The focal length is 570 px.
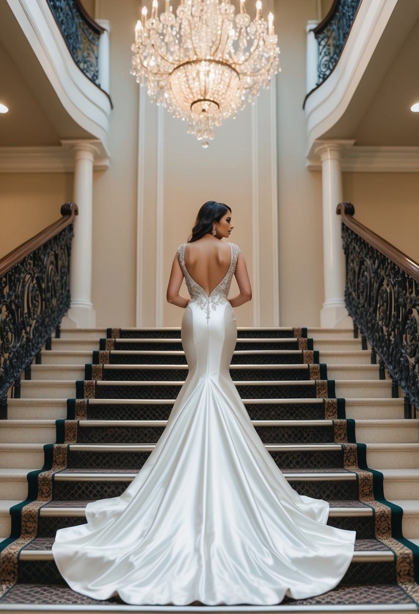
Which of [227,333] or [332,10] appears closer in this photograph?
[227,333]

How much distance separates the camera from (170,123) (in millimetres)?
8114

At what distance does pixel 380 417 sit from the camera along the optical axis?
4534mm

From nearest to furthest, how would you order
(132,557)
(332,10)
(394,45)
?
(132,557), (394,45), (332,10)

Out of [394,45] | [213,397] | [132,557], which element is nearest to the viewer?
[132,557]

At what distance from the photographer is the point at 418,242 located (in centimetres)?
798

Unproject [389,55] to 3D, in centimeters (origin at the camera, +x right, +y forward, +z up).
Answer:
(171, 538, 239)

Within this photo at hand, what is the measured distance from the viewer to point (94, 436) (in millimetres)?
4252

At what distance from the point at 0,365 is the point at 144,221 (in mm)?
3975

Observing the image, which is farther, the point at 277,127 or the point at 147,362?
the point at 277,127

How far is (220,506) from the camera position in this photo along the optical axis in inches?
110

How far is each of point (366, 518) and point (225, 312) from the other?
57.0 inches

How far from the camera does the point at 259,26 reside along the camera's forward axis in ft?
18.5

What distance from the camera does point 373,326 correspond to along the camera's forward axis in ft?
17.7

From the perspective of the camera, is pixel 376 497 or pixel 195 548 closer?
pixel 195 548

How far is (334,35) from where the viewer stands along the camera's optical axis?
7331 millimetres

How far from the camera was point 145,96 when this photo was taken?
8.13 m

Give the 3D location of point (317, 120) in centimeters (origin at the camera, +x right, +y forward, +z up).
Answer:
(138, 720, 237)

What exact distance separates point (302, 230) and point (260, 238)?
63cm

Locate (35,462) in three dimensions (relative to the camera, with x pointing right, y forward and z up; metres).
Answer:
(-1.23, 3.98, -1.09)

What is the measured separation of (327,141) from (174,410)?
203 inches

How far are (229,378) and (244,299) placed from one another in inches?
19.8

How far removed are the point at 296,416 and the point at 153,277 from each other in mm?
3861
